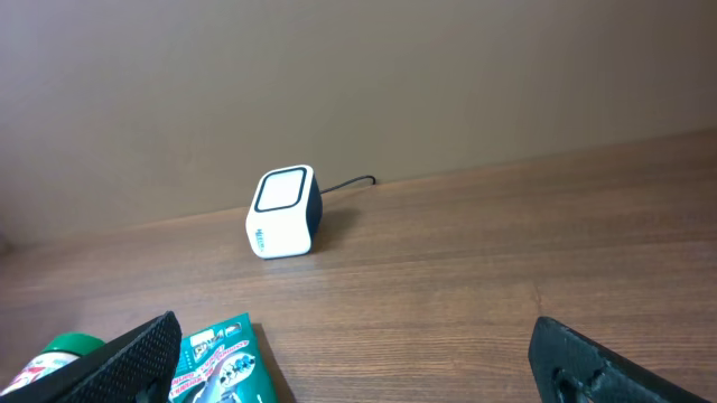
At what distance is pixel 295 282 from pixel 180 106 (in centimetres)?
39.0

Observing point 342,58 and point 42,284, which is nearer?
point 342,58

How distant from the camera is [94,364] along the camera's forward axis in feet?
0.219

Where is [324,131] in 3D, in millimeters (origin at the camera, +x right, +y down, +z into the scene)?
(-52, -115, 609)

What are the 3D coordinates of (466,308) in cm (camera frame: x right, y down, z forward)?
(10.5, 10.2, 34.1)

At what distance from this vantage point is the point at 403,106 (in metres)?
0.569

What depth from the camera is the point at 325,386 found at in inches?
11.92

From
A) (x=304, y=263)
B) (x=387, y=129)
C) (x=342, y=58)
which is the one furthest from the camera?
(x=387, y=129)

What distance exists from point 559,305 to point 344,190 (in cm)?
40.8

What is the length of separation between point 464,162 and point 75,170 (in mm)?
757

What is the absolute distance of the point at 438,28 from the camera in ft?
1.665

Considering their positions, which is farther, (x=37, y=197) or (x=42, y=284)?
(x=37, y=197)

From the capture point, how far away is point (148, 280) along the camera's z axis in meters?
0.546

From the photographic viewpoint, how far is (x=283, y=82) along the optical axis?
1.896ft

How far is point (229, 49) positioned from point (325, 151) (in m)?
0.219

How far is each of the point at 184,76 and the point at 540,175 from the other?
1.907 ft

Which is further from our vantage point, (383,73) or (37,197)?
(37,197)

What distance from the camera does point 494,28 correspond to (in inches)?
19.59

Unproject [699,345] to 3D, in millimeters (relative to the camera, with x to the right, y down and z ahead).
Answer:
(245, 103, 257)

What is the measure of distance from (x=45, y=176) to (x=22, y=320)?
34.5 cm

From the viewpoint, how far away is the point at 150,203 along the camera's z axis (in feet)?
2.429

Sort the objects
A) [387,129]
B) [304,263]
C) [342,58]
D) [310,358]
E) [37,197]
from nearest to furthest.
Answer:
1. [310,358]
2. [304,263]
3. [342,58]
4. [387,129]
5. [37,197]

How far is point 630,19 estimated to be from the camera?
1.541ft
